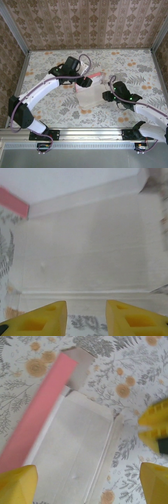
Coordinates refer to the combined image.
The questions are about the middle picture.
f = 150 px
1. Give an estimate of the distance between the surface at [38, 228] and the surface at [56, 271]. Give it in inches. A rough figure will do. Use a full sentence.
From the surface at [38, 228] to the surface at [56, 271] it is 3in.
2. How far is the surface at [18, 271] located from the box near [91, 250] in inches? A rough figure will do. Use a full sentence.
Taking depth into account, the surface at [18, 271] and the box near [91, 250] are 5in apart.
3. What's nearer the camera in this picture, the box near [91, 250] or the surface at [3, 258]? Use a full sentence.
Of the box near [91, 250] and the surface at [3, 258], the camera is closer to the box near [91, 250].
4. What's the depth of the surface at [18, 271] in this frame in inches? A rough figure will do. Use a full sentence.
As far as I can tell, the surface at [18, 271] is 10in from the camera.
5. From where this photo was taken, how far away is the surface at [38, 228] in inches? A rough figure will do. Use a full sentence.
The surface at [38, 228] sits 10in from the camera.
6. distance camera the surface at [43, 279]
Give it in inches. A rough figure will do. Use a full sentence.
As far as I can tell, the surface at [43, 279] is 9in from the camera.
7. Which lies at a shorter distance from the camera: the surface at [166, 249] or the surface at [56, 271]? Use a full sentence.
Looking at the surface at [166, 249] and the surface at [56, 271], the camera sits closer to the surface at [166, 249].
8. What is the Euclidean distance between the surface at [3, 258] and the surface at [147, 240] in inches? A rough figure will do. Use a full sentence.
The straight-line distance between the surface at [3, 258] and the surface at [147, 240] is 10in.
